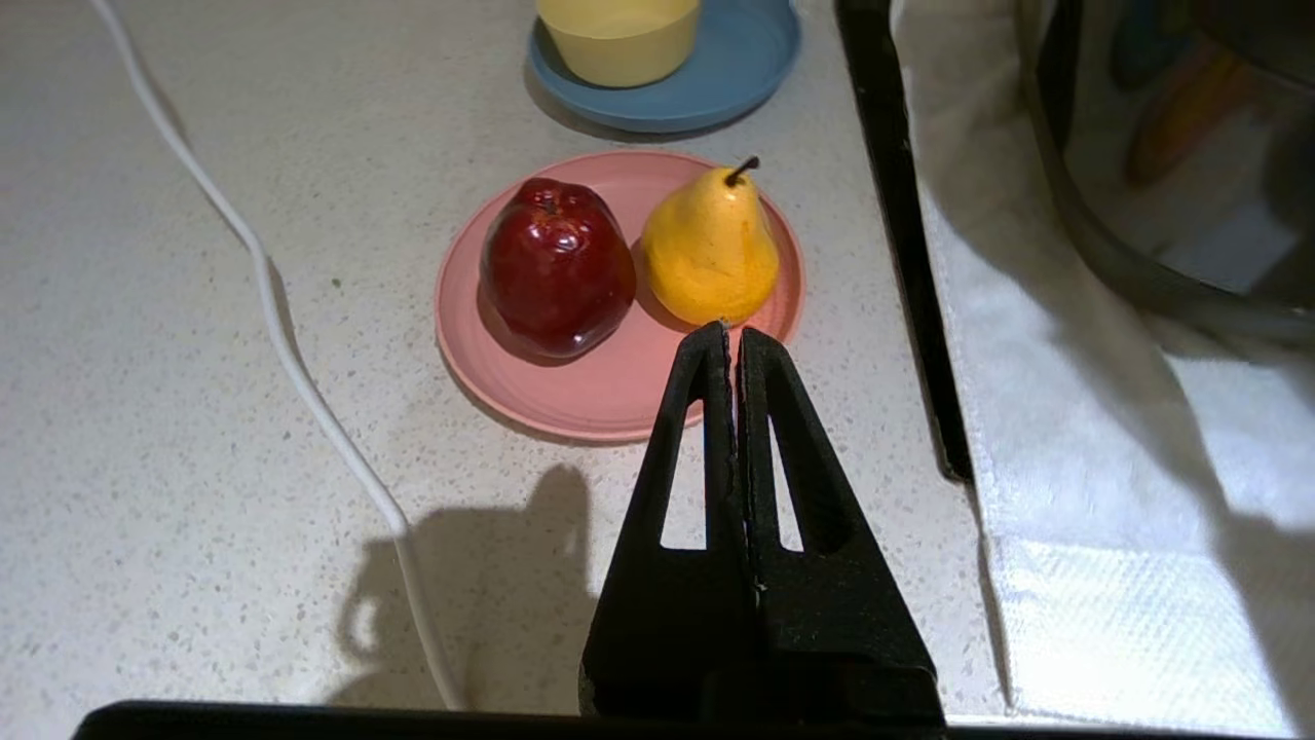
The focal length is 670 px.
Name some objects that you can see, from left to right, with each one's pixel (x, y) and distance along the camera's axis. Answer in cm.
red apple: [558, 268]; 29.8 cm
yellow bowl: [609, 43]; 42.6 cm
pink plate: [613, 392]; 33.8 cm
yellow pear: [710, 251]; 31.4 cm
blue plate: [743, 50]; 47.0 cm
black strip: [873, 63]; 46.8 cm
white cloth: [1144, 485]; 29.3 cm
metal pot: [1176, 138]; 26.6 cm

